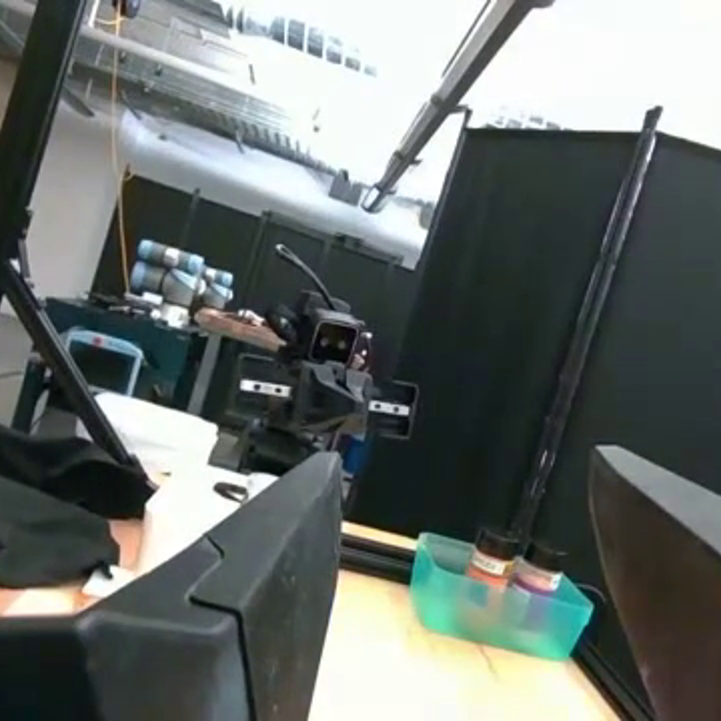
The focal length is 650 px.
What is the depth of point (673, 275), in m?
1.484
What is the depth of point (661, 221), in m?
1.499
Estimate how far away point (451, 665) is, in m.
0.609
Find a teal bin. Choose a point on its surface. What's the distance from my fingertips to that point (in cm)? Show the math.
Where the fingertips would meet: pixel (461, 475), depth ≈ 10.9 cm
Teal bin: pixel (515, 619), depth ≈ 67.9 cm
Ahead = object depth − fingertip depth = 67.9 − 10.9 = 57.0 cm
Right of the fingertips ≈ 11.2 cm
Down from the fingertips ≈ 25.0 cm
Straight-line distance = √(ahead² + right² + down²) = √(57.0² + 11.2² + 25.0²) = 63.2 cm
